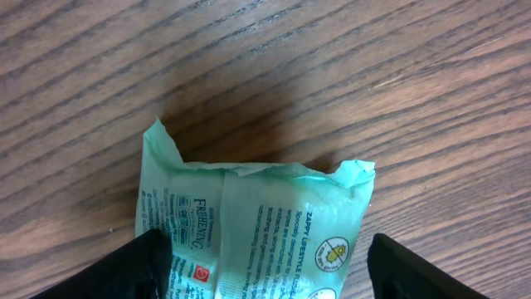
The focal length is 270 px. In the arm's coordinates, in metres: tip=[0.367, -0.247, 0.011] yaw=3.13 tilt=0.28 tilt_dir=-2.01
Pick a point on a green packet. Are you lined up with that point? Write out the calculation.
Green packet: at (259, 220)
Where the gripper would land: (263, 245)
Offset right in the image: about -0.003 m
Offset up in the image: about 0.013 m
Image right, in the arm's axes = (cos(yaw), sin(yaw)) = (cos(3.13), sin(3.13)) = (-1.000, 0.012)
Image up, in the arm's axes = (-sin(yaw), cos(yaw)) = (-0.012, -1.000)
Move = offset right * image right + offset up * image up = -0.003 * (-1.000, 0.012) + 0.013 * (-0.012, -1.000) = (0.003, -0.013) m
Goal = tip + move = (0.367, -0.247) + (0.003, -0.013) = (0.370, -0.260) m
Length of the move = sqrt(0.003^2 + (-0.013)^2) = 0.013 m
Lined up (within 0.02 m)? 0.013 < 0.02, so yes
